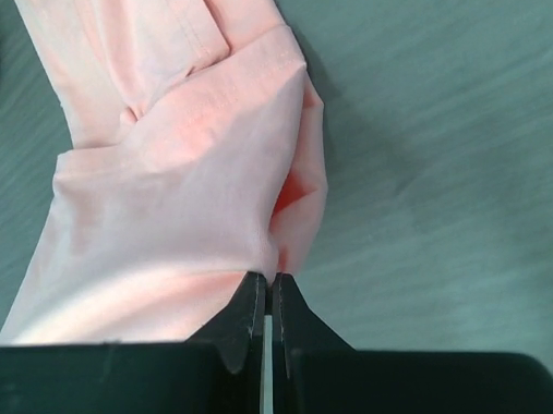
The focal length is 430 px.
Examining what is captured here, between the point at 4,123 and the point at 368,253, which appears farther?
the point at 4,123

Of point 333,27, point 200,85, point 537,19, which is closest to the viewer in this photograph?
point 537,19

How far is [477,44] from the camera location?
218mm

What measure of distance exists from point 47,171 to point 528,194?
432 mm

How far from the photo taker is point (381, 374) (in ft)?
0.107

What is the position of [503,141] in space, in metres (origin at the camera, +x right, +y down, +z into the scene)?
(0.117, -0.034, 0.221)

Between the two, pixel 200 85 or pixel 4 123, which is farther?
pixel 4 123

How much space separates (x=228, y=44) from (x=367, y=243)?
0.159m

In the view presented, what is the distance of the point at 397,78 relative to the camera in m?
0.242

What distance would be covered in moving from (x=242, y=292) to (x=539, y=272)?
18.6 cm

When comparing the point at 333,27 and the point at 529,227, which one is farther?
the point at 333,27

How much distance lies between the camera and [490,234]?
9.14 inches

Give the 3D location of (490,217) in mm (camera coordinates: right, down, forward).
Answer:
(116, 6, 231)

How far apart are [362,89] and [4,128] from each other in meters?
0.408

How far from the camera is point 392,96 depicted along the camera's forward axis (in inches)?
9.68

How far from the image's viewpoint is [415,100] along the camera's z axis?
240mm

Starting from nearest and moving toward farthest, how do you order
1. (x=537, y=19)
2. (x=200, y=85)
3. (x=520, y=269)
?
(x=537, y=19)
(x=520, y=269)
(x=200, y=85)

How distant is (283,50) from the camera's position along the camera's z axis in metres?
0.268

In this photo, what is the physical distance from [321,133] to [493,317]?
5.83 inches

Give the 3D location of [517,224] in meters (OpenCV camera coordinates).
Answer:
(0.128, 0.010, 0.224)

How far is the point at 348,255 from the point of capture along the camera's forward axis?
0.281 metres

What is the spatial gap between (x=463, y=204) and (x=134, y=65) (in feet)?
0.802

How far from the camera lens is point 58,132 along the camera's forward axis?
1.376 feet
